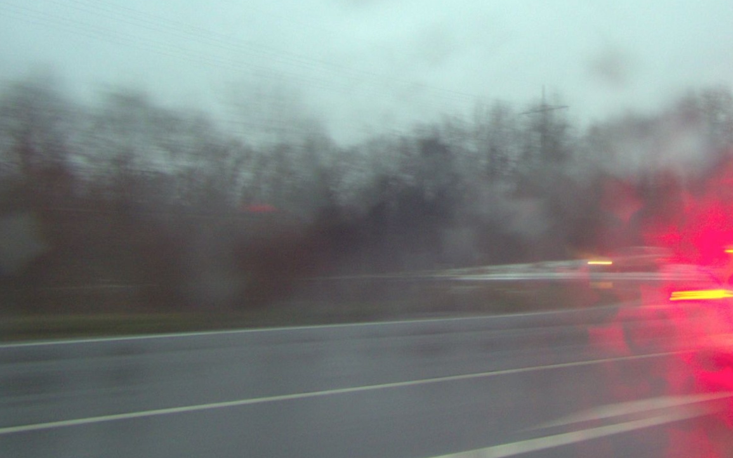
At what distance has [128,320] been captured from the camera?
382 inches

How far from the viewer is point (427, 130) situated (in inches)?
1838

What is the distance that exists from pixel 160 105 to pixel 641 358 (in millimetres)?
21309

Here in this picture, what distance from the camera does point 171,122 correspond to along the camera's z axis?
77.6 feet

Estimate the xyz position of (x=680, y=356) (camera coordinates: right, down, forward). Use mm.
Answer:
(3037, 1195, 5711)

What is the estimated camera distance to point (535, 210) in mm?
47743

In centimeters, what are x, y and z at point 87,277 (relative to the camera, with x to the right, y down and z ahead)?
(-590, 100, 1429)

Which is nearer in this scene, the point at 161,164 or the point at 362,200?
the point at 161,164

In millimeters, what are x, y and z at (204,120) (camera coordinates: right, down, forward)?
(-6032, -3924, 24627)

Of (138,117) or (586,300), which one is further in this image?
(138,117)

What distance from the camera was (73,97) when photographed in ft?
71.9

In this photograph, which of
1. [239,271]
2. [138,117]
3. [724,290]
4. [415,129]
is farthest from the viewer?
[415,129]

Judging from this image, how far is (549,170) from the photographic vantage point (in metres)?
48.8

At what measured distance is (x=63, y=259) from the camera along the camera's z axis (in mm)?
14643

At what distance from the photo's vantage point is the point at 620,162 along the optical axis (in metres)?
56.2

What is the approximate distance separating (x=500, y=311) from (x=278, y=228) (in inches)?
440

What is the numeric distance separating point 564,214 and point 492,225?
19.8 ft

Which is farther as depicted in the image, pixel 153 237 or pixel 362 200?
pixel 362 200

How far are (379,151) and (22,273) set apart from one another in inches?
1413

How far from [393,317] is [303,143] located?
16103 millimetres

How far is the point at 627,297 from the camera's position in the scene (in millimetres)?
13135

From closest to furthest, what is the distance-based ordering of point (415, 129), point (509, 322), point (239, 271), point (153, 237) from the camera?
point (509, 322), point (239, 271), point (153, 237), point (415, 129)

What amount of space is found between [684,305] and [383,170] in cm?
4399
